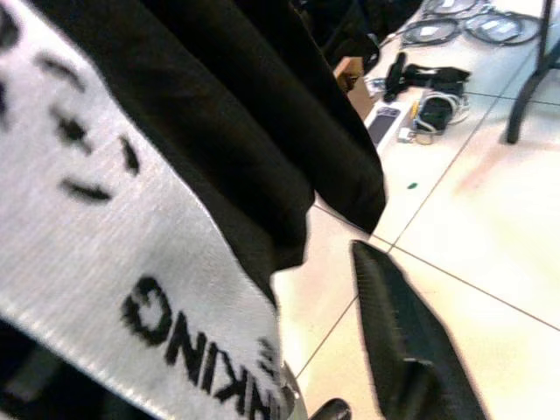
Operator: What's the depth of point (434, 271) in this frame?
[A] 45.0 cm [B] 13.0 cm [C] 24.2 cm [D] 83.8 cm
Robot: [D] 83.8 cm
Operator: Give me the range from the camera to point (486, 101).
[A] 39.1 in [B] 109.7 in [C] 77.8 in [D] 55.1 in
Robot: [A] 39.1 in
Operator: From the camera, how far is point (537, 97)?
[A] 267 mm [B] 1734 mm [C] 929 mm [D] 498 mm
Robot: [C] 929 mm
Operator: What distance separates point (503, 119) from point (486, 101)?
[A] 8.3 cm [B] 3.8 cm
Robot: [A] 8.3 cm
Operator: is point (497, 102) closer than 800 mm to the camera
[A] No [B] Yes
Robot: [A] No
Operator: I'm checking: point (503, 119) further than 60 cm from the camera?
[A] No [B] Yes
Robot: [B] Yes
